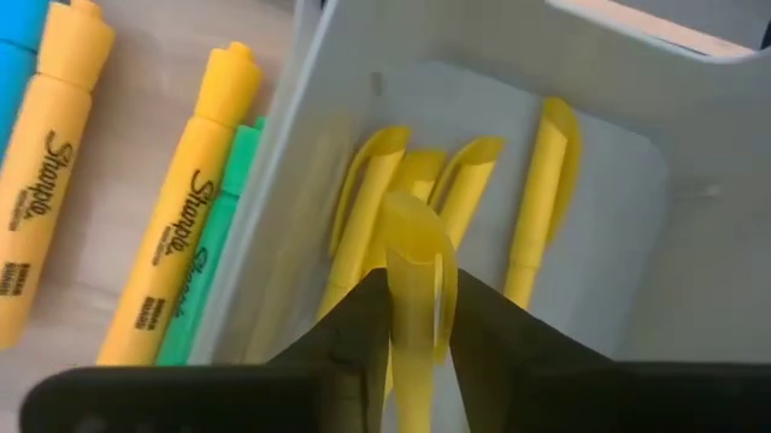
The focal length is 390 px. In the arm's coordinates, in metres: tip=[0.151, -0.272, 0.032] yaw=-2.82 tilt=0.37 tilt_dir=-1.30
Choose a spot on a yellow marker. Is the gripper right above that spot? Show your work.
Yellow marker: pixel (415, 260)
Where the gripper would land: (420, 285)
Error right in the image ≈ -0.003 m
Error up in the image ≈ 0.009 m
Image right, in the arm's axes = (cos(yaw), sin(yaw)) = (cos(-2.82), sin(-2.82)) = (-0.949, -0.316)
Image up, in the arm's axes = (-sin(yaw), cos(yaw)) = (0.316, -0.949)
Move = error right × image right + error up × image up = -0.003 × (-0.949, -0.316) + 0.009 × (0.316, -0.949) = (0.006, -0.008) m
Target = tip + move = (0.151, -0.272) + (0.006, -0.008) = (0.157, -0.280) m
Length of the move = √(0.006² + (-0.008)²) = 0.010 m
Lined up (within 0.02 m)? 0.010 < 0.02, so yes
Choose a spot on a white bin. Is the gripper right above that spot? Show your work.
White bin: pixel (627, 181)
Where the gripper would land: (420, 285)
Error right in the image ≈ 0.083 m
Error up in the image ≈ 0.034 m
Image right, in the arm's axes = (cos(yaw), sin(yaw)) = (cos(-2.82), sin(-2.82)) = (-0.949, -0.316)
Image up, in the arm's axes = (-sin(yaw), cos(yaw)) = (0.316, -0.949)
Move = error right × image right + error up × image up = 0.083 × (-0.949, -0.316) + 0.034 × (0.316, -0.949) = (-0.068, -0.058) m
Target = tip + move = (0.151, -0.272) + (-0.068, -0.058) = (0.083, -0.330) m
Length of the move = √((-0.068)² + (-0.058)²) = 0.089 m
Lined up (within 0.02 m)? 0.089 ≥ 0.02, so no
